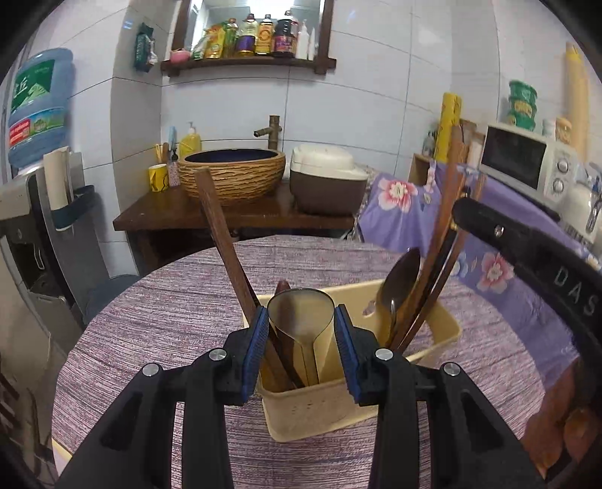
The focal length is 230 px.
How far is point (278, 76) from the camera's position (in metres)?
0.803

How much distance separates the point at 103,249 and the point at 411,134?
1.550 meters

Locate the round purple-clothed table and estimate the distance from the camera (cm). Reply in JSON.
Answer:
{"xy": [158, 301], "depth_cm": 32.5}

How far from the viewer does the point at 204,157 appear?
805mm

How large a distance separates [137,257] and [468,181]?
4.440ft

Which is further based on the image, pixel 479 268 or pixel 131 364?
pixel 479 268

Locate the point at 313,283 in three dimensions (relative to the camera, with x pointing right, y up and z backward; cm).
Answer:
(2.1, -5.5, -40.6)

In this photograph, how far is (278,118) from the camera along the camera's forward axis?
0.842m

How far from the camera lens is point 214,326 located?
30.2cm

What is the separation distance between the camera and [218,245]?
0.108 metres

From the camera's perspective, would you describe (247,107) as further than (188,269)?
Yes

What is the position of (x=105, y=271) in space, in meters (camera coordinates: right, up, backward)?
(-0.833, -0.080, -0.713)

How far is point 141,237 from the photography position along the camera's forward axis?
0.642m

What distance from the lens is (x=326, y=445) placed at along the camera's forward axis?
178mm

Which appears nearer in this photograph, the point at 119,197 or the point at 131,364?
the point at 131,364

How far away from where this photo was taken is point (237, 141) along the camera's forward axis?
93.8cm

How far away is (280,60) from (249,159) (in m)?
0.460

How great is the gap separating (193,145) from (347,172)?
2.290ft

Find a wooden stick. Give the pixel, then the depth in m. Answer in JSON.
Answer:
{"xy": [222, 241], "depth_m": 0.108}

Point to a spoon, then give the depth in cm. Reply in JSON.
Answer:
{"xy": [301, 312], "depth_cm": 12.6}
